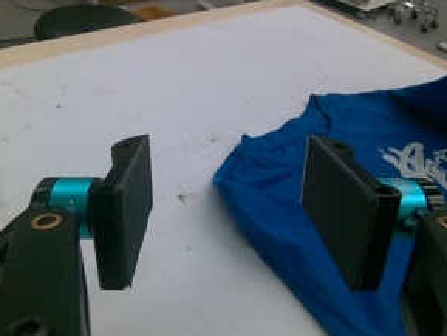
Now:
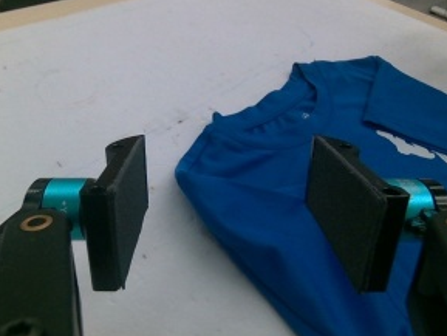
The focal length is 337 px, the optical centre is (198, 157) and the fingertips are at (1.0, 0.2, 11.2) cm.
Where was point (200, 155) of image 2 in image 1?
[232, 169]
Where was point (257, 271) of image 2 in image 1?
[282, 263]
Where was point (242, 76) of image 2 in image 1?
[265, 104]
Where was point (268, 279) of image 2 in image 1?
[291, 270]
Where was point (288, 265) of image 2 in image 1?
[307, 259]
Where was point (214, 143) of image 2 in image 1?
[243, 159]
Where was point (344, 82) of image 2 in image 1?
[354, 113]
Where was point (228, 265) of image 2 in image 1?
[257, 259]
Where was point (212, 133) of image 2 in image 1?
[242, 152]
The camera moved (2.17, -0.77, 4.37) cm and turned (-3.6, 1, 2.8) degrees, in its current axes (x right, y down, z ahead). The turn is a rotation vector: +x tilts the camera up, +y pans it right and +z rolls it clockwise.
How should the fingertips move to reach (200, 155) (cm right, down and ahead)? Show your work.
Same point in image 1: (232, 169)
Lens distortion: small
Corrected for the turn = (232, 169) rotated by (3.6, -1, -2.8) degrees = (226, 146)
Parallax in x = 226 - 200 = 26 px
Pixels from centre = 226 - 198 = 28 px
Depth = (focal length * move right - pixels from centre * move ahead) / parallax = (337 * 2.17 - 28 * 4.37) / 26 = (731.29 - 122.36) / 26 = 608.93 / 26 = 23.4 cm
Right of the camera = (x - centre x) * depth / focal length = (200 - 198) * 23.4 / 337 = 0.1 cm
Down from the camera = (y - centre y) * depth / focal length = (155 - 157) * 23.4 / 337 = -0.1 cm
Offset = (right, down, depth) - fingertips = (0.1, -0.1, 23.4) - (1.0, 0.2, 11.2) = (-0.9, -0.3, 12.2) cm
Would closing now pinch that exact spot? no
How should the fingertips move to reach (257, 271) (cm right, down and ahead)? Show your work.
Same point in image 1: (282, 263)
Lens distortion: small
Corrected for the turn = (282, 263) rotated by (3.6, -1, -2.8) degrees = (279, 236)
Parallax in y = 236 - 271 = -35 px
Pixels from centre = 236 - 157 = 79 px
Depth = (focal length * move down - pixels from centre * move ahead) / parallax = (337 * (-0.77) - 79 * 4.37) / (-35) = (-259.49 - 345.23) / (-35) = -604.72 / (-35) = 17.3 cm
Right of the camera = (x - centre x) * depth / focal length = (257 - 198) * 17.3 / 337 = 3.0 cm
Down from the camera = (y - centre y) * depth / focal length = (271 - 157) * 17.3 / 337 = 5.9 cm
Offset = (right, down, depth) - fingertips = (3.0, 5.9, 17.3) - (1.0, 0.2, 11.2) = (2.0, 5.7, 6.1) cm
Would closing now pinch that exact spot? no
